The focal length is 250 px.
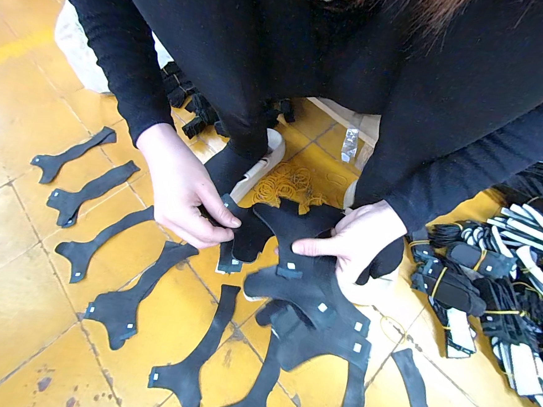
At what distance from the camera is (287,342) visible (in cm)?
25.7

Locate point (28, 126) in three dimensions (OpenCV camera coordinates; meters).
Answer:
(-0.654, -0.210, 0.660)

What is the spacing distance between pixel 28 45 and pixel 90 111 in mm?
420

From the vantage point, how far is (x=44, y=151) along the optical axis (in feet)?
2.12

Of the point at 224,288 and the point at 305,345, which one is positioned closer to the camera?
the point at 305,345

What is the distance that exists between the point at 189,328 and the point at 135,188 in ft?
1.06

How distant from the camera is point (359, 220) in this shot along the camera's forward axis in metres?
0.28

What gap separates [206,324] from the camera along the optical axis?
432mm

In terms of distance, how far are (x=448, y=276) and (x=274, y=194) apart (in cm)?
34.4

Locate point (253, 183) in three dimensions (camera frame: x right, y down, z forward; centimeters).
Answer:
(-4.1, -4.7, 55.2)

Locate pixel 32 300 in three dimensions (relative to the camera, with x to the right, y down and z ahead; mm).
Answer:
(-438, 177, 456)

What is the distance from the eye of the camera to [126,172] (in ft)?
1.89

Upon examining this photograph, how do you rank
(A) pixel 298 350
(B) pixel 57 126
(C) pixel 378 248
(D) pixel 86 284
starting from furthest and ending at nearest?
(B) pixel 57 126, (D) pixel 86 284, (C) pixel 378 248, (A) pixel 298 350

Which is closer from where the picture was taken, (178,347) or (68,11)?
(178,347)

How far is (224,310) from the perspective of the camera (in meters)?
0.44

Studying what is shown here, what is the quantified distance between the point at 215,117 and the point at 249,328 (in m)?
0.47

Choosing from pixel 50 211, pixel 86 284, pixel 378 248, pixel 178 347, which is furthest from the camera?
pixel 50 211

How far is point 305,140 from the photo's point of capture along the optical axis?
62.8cm

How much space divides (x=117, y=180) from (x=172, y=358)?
395 mm

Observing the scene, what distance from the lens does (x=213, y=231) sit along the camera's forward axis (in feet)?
0.84

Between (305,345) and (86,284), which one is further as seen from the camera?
(86,284)

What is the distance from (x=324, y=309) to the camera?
25.7 cm

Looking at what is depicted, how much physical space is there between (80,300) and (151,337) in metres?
0.15
